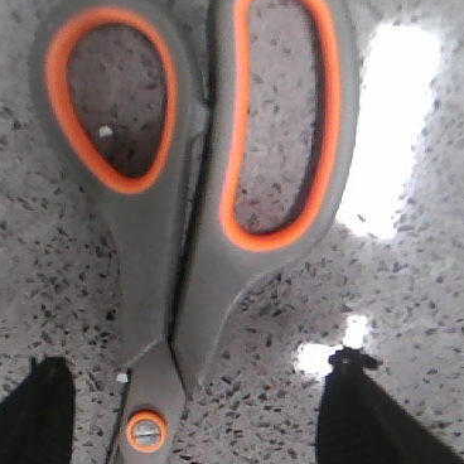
Is the target, the scissors located at 150,243, left or right of where the fingers are?
Answer: Left.
Compute the distance along the gripper's forward axis from the finger tips to the scissors located at 150,243. Roughly is fine.
Answer: Approximately 4cm.
